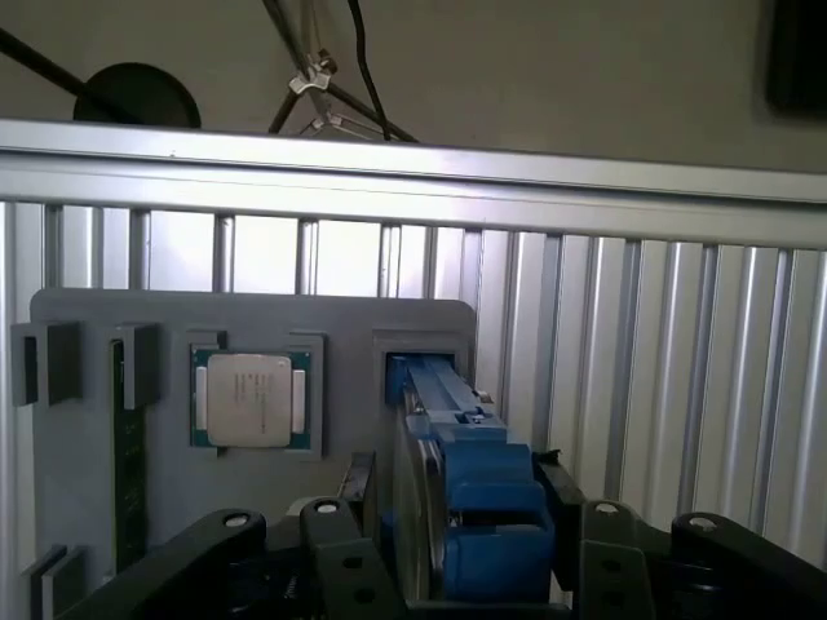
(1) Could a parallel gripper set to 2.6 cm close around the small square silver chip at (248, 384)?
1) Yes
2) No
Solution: 2
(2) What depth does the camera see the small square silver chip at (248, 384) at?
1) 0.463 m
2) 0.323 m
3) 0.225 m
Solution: 3
